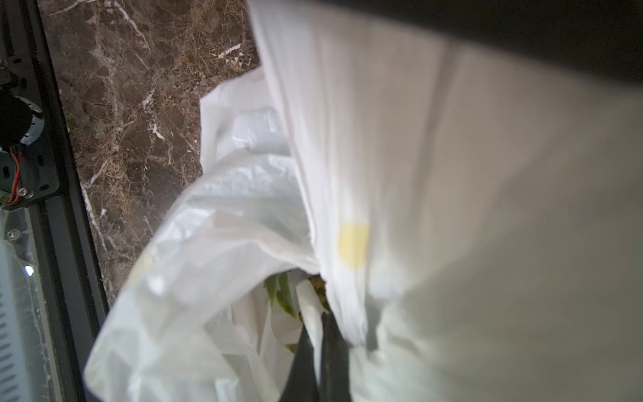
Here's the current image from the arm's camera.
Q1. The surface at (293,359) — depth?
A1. 6.9 cm

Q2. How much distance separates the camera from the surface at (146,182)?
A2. 30.1 cm

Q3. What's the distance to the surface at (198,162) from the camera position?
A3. 30.9 cm

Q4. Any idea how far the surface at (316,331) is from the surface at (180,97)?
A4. 36.6 cm

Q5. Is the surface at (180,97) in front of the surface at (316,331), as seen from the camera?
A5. no

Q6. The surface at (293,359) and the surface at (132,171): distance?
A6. 34.9 cm

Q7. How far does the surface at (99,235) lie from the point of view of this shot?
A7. 28.7 cm

